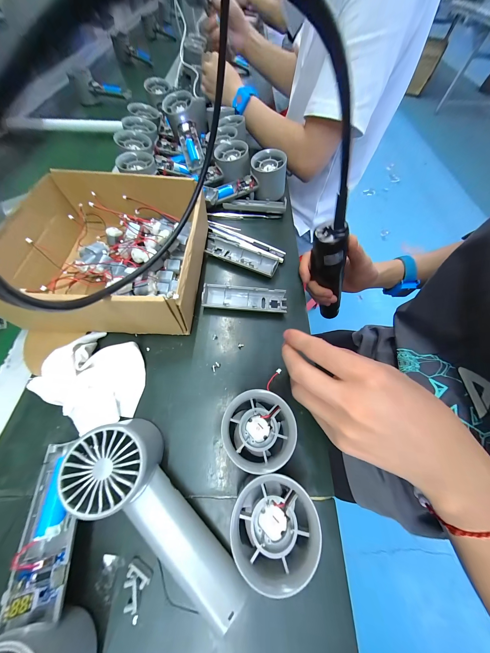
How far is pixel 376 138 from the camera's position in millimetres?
483

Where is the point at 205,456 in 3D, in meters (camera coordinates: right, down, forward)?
(-0.037, 0.121, 0.193)

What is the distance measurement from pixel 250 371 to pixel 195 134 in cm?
44.9

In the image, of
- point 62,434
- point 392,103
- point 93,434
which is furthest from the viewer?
point 392,103

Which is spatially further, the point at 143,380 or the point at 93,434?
the point at 143,380

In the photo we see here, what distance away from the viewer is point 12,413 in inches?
8.00

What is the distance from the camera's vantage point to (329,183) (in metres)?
0.543

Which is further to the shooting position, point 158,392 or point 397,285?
point 397,285

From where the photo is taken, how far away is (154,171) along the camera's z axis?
33.5cm

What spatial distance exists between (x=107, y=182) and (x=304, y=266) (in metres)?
0.283

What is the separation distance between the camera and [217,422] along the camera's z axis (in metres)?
0.207

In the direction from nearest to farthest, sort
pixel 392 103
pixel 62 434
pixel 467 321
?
pixel 62 434 < pixel 467 321 < pixel 392 103

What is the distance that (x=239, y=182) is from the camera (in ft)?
1.180

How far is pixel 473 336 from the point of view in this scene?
0.235 metres

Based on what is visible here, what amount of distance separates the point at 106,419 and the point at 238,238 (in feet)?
0.923

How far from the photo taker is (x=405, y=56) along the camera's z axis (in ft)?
1.111

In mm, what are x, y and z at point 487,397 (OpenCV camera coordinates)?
(268, 78, 229)

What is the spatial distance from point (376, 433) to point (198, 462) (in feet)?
0.495

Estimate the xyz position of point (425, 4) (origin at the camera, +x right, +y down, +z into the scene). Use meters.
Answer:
(0.257, -0.460, 0.295)

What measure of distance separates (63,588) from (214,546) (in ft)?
0.319

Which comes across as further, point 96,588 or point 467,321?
point 467,321

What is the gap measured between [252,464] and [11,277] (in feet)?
1.109

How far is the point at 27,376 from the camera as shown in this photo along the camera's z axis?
0.710ft
